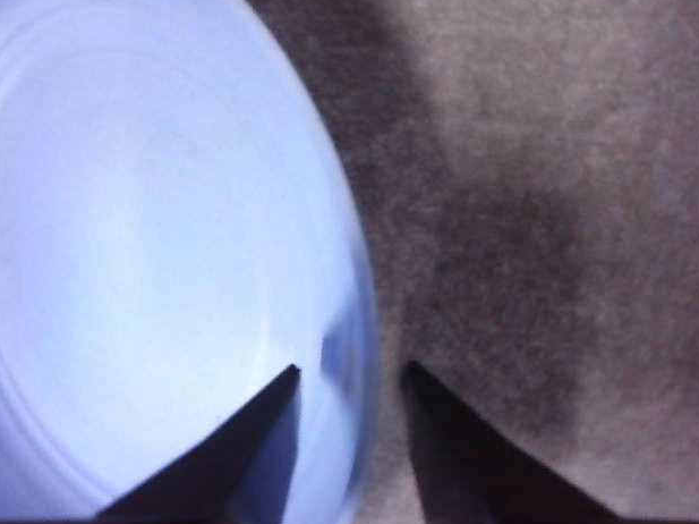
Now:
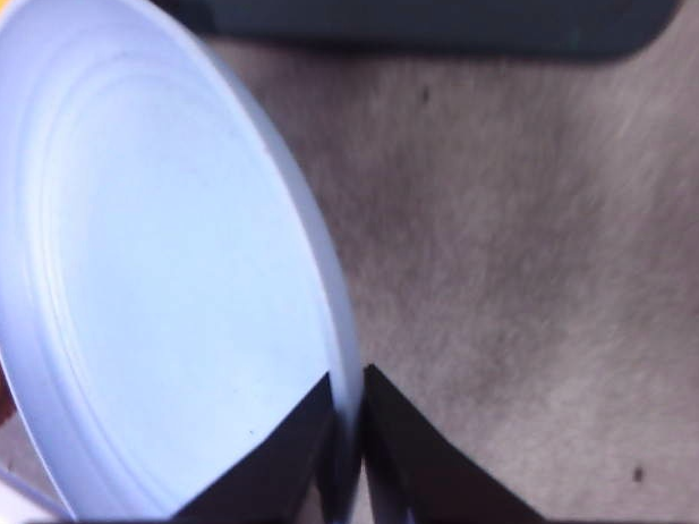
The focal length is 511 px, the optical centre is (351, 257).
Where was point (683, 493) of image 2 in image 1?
out of view
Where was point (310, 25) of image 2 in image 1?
out of view
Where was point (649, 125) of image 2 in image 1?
out of view
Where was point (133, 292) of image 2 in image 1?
out of view
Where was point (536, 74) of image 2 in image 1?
out of view
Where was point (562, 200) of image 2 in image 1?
[573, 132]
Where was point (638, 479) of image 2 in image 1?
out of view
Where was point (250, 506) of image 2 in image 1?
on the gripper
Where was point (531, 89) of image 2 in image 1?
out of view
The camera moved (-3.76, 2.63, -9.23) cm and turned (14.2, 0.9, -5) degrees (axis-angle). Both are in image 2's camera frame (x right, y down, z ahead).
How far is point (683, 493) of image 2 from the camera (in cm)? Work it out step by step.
In image 1: out of view, so can't triangulate
Depth: about 16.9 cm
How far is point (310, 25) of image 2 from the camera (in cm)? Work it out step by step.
In image 1: out of view, so can't triangulate
Depth: about 24.3 cm
